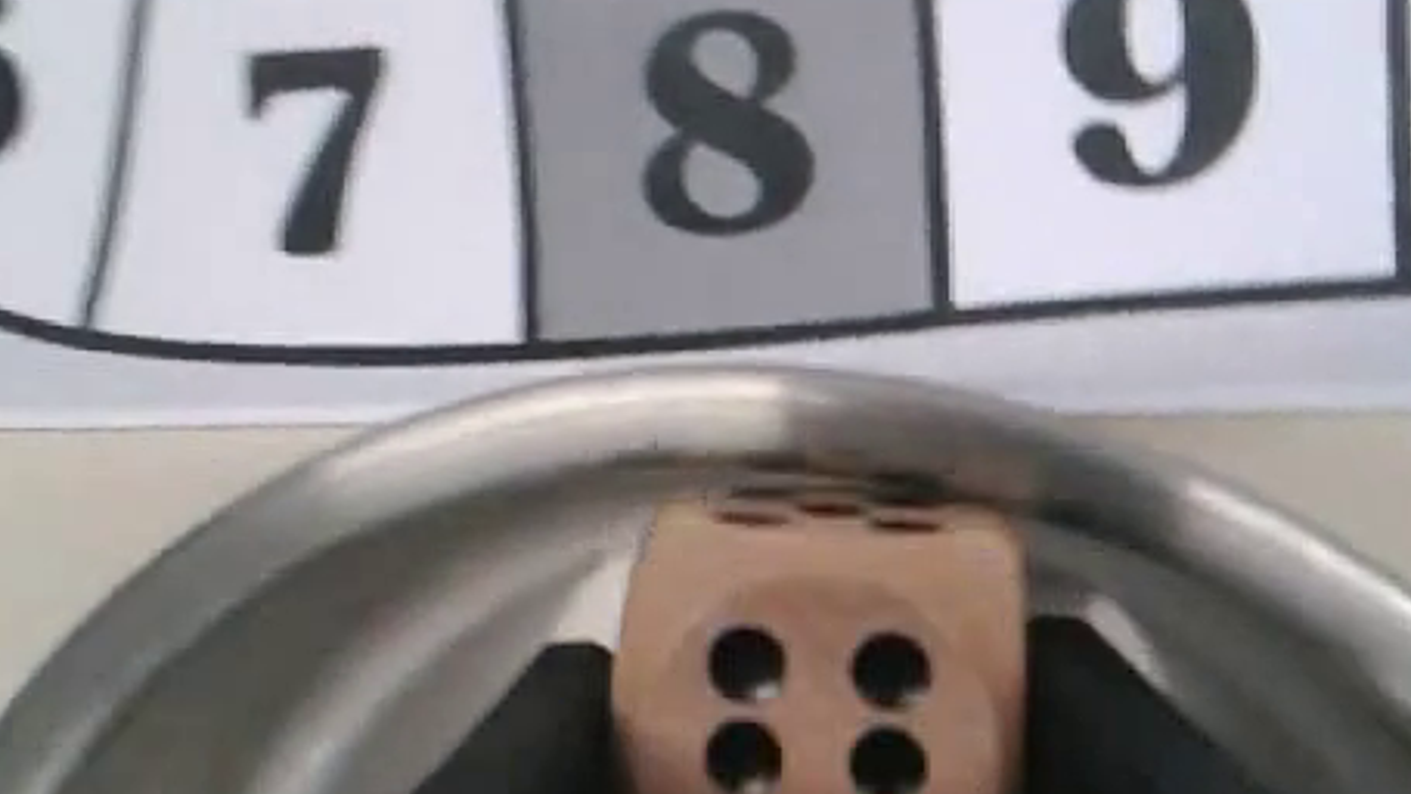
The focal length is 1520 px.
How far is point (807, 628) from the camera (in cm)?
10.8
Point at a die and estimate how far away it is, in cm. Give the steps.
Pixel: (823, 643)
Endpoints: (615, 718), (1021, 718)
Apparent size = 1021 - 615 = 406 px
True size ≈ 2.9 cm
Distance = focal length * true size / apparent size = 1520 * 2.9 / 406 = 10.9 cm
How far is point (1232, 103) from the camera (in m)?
0.16
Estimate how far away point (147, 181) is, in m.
0.18
